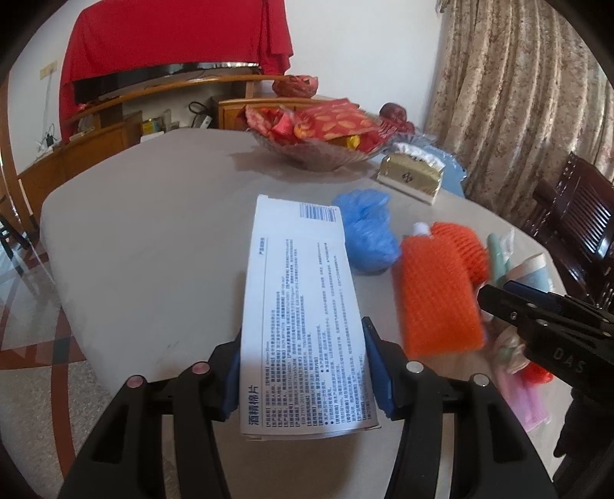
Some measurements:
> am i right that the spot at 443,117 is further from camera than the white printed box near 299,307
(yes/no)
Yes.
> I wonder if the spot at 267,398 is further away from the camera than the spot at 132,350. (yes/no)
No.
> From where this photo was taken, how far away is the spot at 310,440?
12.1 cm.
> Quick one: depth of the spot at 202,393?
6.4 cm.
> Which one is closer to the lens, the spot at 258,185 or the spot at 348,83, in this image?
The spot at 258,185.
